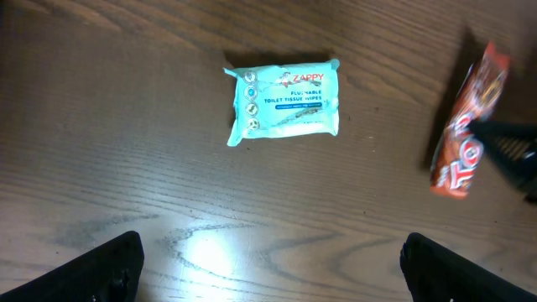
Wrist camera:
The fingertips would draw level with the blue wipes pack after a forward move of 197 millimetres.
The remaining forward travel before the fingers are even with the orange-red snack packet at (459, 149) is 227 millimetres.
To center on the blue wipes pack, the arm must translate right.
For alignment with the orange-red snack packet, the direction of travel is right.
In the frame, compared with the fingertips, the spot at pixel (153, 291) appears lower.
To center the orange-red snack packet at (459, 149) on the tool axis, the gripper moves 231 millimetres to the right and 71 millimetres down.
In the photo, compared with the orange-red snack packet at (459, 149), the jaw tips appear lower.
